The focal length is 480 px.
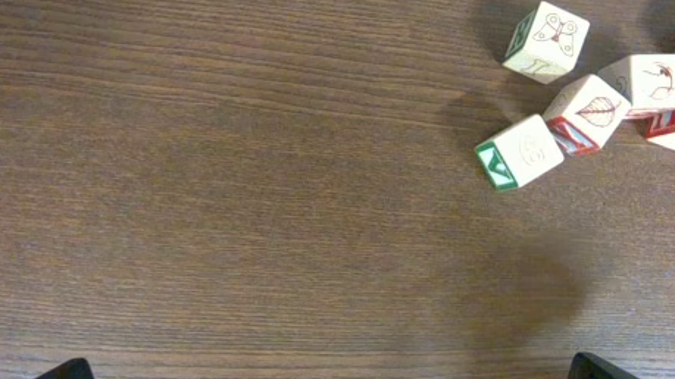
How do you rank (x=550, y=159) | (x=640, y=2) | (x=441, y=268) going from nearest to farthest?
(x=550, y=159), (x=441, y=268), (x=640, y=2)

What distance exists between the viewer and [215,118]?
0.908ft

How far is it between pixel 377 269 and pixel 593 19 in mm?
206

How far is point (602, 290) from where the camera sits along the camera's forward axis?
28.8 centimetres

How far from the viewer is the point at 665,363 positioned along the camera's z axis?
0.941ft

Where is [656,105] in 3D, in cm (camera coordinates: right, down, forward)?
(17.8, -4.7, 26.8)

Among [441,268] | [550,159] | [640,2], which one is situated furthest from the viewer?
[640,2]

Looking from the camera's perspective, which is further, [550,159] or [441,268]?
[441,268]

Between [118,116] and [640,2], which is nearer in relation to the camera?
[118,116]

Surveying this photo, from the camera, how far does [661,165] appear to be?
0.298 meters

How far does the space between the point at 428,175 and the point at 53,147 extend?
0.215 m

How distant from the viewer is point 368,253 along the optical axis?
0.277 m

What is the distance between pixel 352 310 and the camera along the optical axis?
27.4cm

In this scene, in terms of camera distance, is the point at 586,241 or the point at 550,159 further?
the point at 586,241

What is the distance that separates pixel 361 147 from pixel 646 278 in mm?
194

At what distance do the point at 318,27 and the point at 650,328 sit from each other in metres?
0.273

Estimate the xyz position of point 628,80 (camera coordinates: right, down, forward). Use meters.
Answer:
(0.164, -0.061, 0.271)

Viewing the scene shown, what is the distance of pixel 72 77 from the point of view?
0.892 feet

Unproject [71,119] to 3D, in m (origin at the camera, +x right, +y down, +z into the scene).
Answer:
(-0.150, -0.039, 0.270)

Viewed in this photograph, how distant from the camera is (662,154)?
0.978 ft

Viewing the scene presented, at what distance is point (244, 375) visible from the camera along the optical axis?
0.870 feet

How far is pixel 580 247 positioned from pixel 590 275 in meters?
0.018

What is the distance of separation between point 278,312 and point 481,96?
0.577 feet
